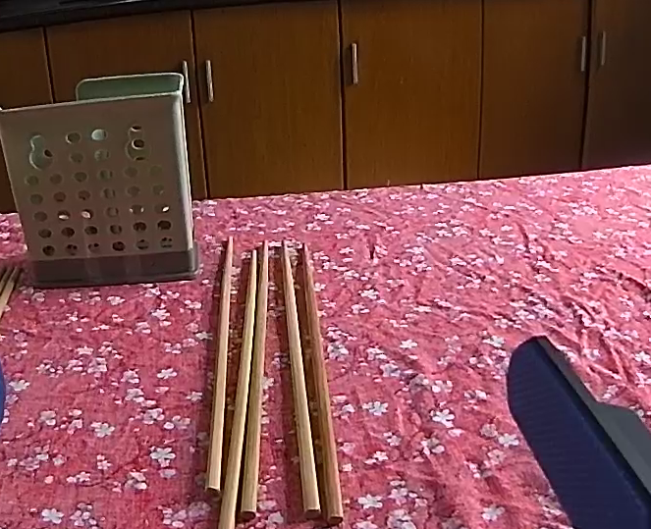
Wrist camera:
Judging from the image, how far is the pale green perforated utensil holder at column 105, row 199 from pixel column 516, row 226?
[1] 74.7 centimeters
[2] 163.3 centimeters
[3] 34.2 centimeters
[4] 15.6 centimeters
[3] 34.2 centimeters
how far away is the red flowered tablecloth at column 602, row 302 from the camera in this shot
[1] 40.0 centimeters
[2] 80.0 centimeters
[1] 40.0 centimeters
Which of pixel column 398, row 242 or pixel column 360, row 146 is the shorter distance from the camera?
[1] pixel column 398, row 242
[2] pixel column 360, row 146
[1] pixel column 398, row 242
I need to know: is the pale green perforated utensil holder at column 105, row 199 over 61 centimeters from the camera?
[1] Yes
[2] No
[2] No
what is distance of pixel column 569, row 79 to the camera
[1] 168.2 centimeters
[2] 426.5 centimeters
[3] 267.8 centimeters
[1] 168.2 centimeters
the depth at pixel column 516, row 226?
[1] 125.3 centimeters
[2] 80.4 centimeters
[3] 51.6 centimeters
[3] 51.6 centimeters
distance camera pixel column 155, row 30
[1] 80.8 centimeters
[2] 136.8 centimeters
[2] 136.8 centimeters
